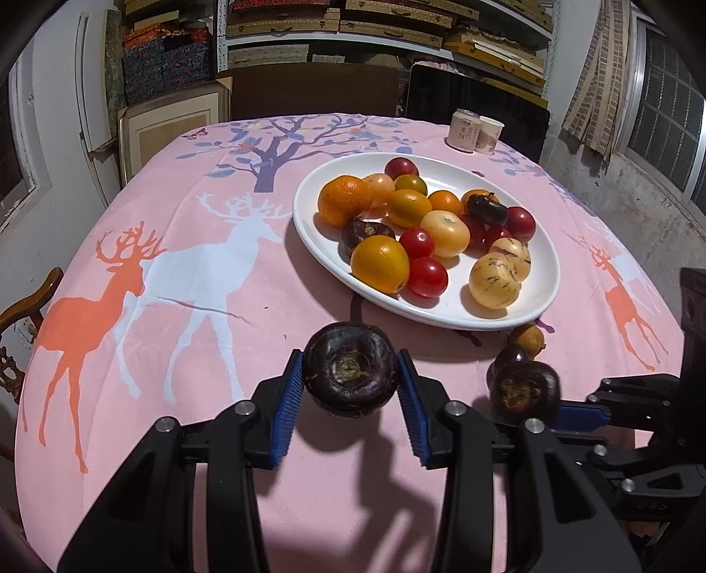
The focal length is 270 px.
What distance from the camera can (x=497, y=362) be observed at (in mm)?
152

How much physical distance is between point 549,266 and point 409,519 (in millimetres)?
234

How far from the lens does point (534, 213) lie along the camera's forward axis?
33.5cm

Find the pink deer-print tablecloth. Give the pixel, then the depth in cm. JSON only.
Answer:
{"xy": [176, 287], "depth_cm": 18.0}

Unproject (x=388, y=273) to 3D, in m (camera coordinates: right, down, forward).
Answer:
(0.024, -0.010, 0.165)

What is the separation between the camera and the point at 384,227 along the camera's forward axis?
21.0 cm

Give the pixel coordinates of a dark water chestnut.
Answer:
(350, 368)

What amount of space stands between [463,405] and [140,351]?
0.19 metres

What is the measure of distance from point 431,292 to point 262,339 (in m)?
0.11

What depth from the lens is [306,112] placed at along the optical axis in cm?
111.0

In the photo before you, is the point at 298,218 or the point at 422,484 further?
the point at 298,218

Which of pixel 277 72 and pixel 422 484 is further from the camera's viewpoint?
pixel 277 72

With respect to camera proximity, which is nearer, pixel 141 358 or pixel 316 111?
pixel 141 358

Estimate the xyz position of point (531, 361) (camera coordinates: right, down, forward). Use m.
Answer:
(0.102, 0.040, 0.123)

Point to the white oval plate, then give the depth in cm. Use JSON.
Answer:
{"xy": [542, 282], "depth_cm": 19.6}

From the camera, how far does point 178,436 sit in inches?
2.40

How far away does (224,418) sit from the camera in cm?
7.2

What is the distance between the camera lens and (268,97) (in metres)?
1.01

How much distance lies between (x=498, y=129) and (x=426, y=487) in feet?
2.13

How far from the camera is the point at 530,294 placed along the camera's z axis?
19.5 cm
